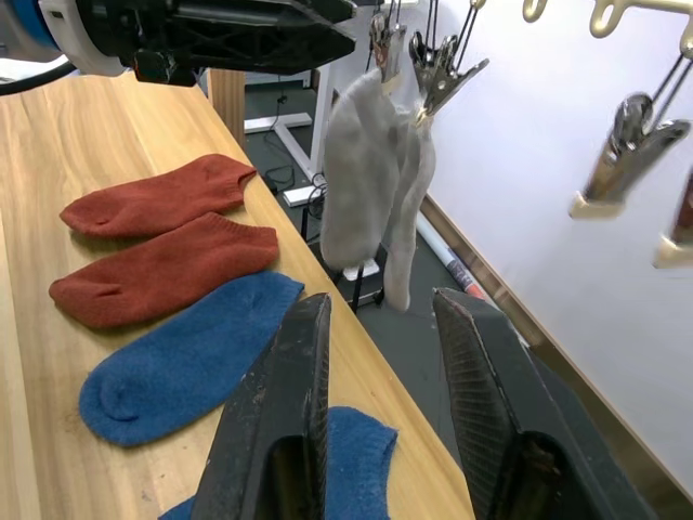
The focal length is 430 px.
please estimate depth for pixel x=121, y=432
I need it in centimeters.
27.3
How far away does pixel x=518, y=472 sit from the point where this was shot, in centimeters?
6.1
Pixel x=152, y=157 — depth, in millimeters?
495
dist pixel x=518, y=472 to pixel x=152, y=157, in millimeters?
525
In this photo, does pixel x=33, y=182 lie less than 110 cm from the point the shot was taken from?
Yes
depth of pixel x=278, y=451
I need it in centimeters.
5.8
